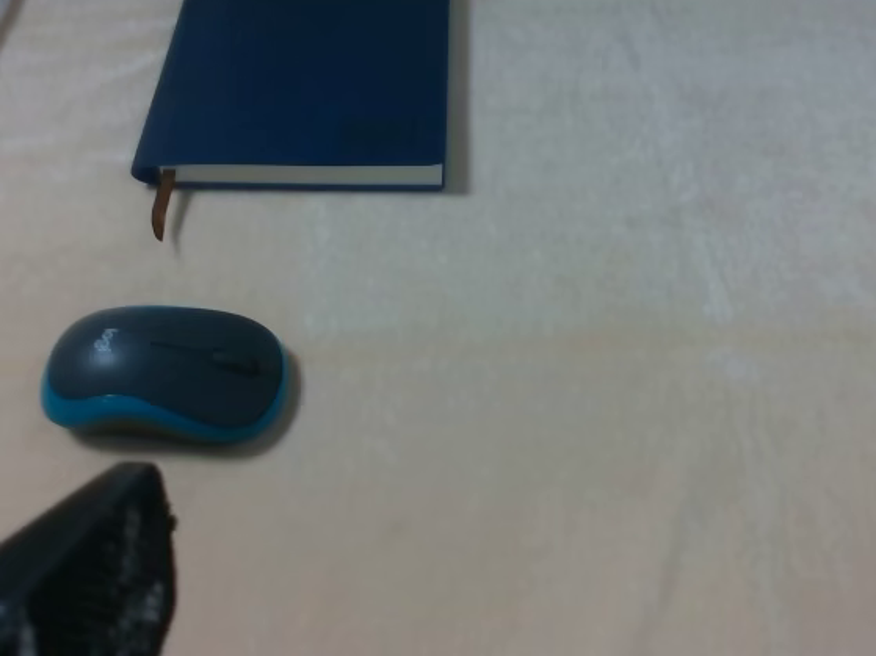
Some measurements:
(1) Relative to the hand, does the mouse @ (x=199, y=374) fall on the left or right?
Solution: It's left for the mouse @ (x=199, y=374).
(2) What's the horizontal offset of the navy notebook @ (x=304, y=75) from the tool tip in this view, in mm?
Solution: Just about 109 mm to the left.
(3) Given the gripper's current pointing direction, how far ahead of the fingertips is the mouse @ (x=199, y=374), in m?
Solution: The mouse @ (x=199, y=374) is 0.239 m ahead.
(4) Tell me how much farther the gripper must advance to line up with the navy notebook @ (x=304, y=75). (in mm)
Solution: 424 mm forward.
